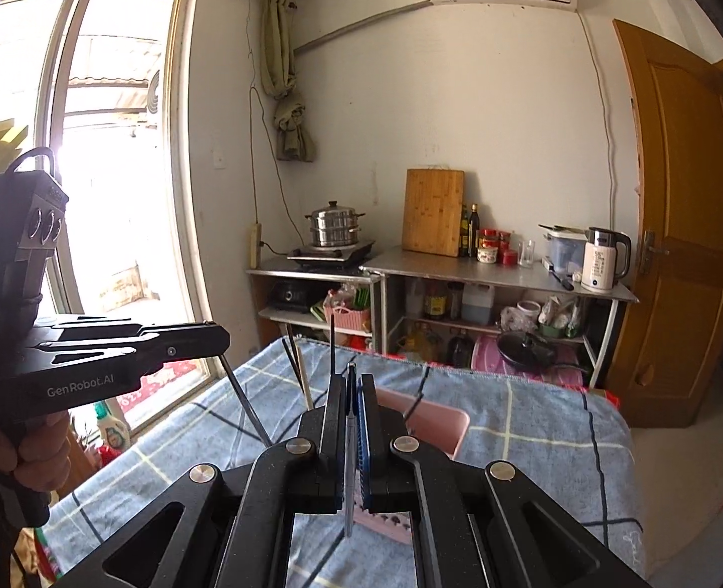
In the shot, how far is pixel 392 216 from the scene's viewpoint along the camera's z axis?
1663 mm

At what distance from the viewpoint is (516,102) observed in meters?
1.188

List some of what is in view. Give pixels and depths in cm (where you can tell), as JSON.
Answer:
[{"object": "basket", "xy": [434, 421], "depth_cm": 30.7}, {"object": "metal chopstick", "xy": [349, 471]}, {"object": "window", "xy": [73, 170]}]

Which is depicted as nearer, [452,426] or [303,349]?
[452,426]

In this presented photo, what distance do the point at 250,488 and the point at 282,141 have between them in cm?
188.5

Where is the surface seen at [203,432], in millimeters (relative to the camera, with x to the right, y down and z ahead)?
(-262, 230, 430)

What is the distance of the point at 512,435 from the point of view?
406mm

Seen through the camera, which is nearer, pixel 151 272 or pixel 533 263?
pixel 533 263

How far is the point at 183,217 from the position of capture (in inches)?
48.84

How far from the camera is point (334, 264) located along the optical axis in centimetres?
138.9

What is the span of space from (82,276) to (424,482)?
3.752 metres

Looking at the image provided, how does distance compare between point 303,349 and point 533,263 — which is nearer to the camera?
point 303,349

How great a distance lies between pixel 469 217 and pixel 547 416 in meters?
1.203

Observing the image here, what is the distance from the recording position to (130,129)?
216.9 cm

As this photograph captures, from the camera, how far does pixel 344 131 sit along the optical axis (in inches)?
63.11

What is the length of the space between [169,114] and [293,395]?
136.0 cm

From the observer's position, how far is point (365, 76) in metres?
1.439

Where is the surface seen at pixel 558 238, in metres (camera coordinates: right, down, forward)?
(0.864, -0.251, 1.137)
